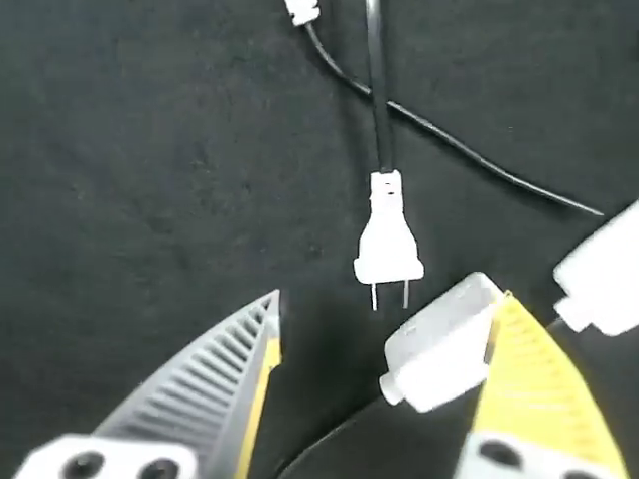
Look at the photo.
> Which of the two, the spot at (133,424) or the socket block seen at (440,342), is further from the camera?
the socket block seen at (440,342)
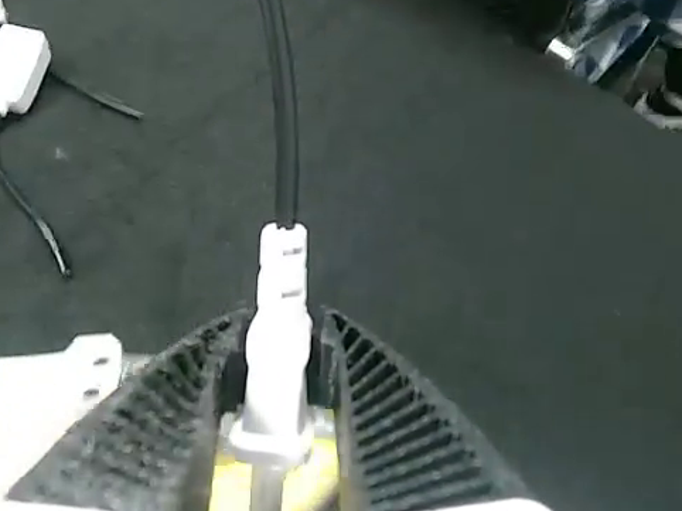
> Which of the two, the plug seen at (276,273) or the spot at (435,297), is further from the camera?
the spot at (435,297)
